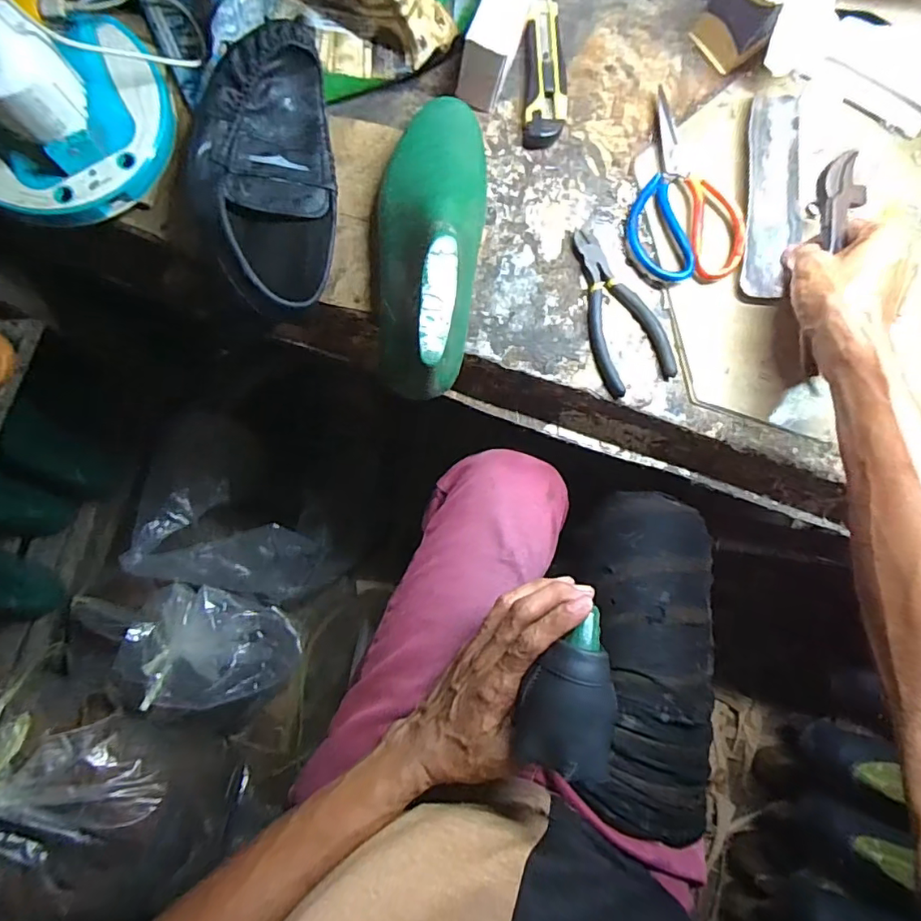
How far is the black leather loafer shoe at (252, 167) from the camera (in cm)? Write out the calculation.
Edges: (244, 35), (282, 317)
True size across the view ≈ 23.7 cm
Size in pixels = √((282 − 244)² + (317 − 35)²) = 285 px
Focal length ≈ 540 px
Depth = focal length × true size / size in pixels = 540 × 23.7 / 285 = 44.9 cm
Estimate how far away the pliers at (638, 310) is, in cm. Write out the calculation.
Edges: (575, 231), (674, 378)
True size across the view ≈ 15.9 cm
Size in pixels = √((674 − 575)² + (378 − 231)²) = 177 px
Depth = focal length × true size / size in pixels = 540 × 15.9 / 177 = 48.5 cm
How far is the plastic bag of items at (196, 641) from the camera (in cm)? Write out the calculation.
Edges: (119, 649), (302, 649)
True size across the view ≈ 22.7 cm
Size in pixels = 302 − 119 = 183 px
Depth = focal length × true size / size in pixels = 540 × 22.7 / 183 = 67.0 cm
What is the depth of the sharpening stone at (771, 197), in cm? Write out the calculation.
Edges: (778, 93), (769, 301)
True size across the view ≈ 19.2 cm
Size in pixels = √((778 − 769)² + (301 − 93)²) = 208 px
Depth = focal length × true size / size in pixels = 540 × 19.2 / 208 = 49.8 cm
